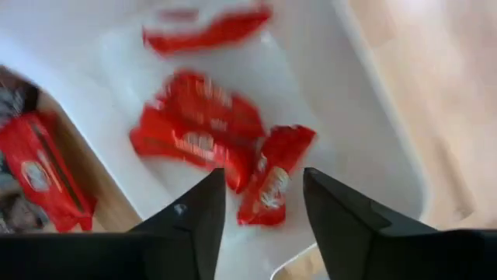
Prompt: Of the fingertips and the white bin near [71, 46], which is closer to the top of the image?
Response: The white bin near [71, 46]

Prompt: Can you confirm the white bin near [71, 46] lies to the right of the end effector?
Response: Nope

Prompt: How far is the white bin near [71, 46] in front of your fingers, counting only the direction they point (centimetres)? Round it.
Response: 8 centimetres

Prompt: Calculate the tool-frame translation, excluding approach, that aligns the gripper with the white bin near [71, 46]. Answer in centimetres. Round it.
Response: Left: 13 centimetres; up: 5 centimetres

